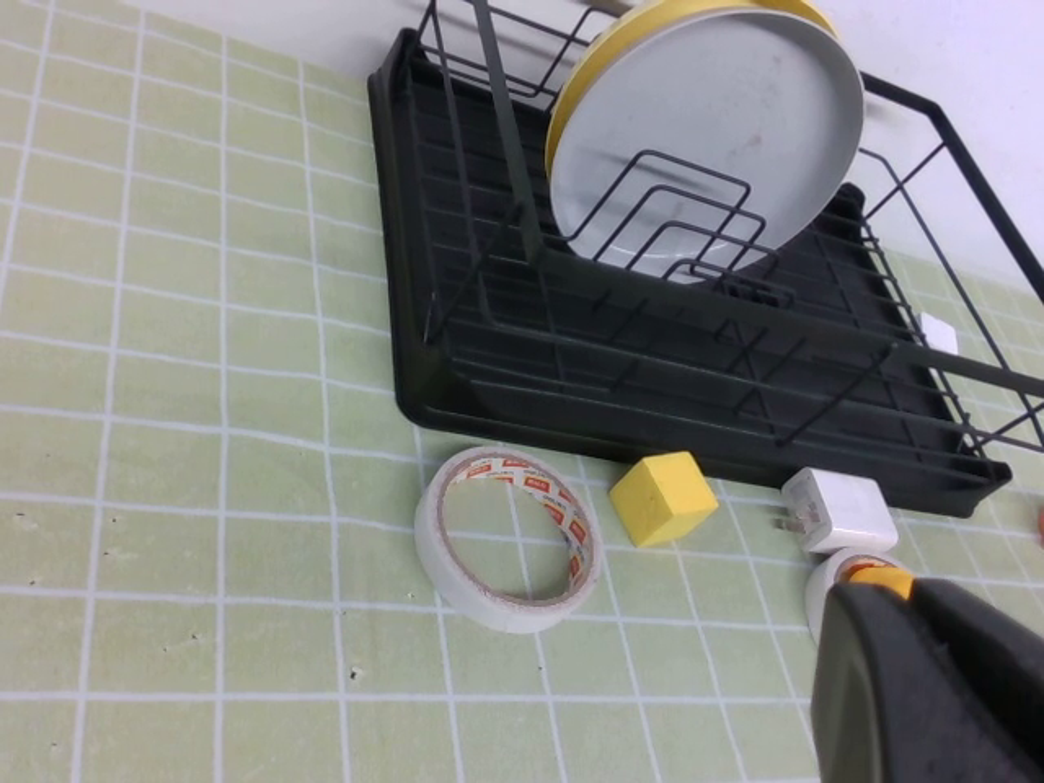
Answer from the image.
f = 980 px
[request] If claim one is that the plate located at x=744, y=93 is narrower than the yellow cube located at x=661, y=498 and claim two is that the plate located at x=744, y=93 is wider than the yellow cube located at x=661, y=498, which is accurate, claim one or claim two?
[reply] Claim two.
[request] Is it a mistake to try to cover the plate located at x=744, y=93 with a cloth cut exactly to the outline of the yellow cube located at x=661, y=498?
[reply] Yes.
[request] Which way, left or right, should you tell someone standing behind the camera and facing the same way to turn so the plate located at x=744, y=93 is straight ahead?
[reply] Right.
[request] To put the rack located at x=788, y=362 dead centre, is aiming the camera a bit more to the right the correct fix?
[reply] Yes.
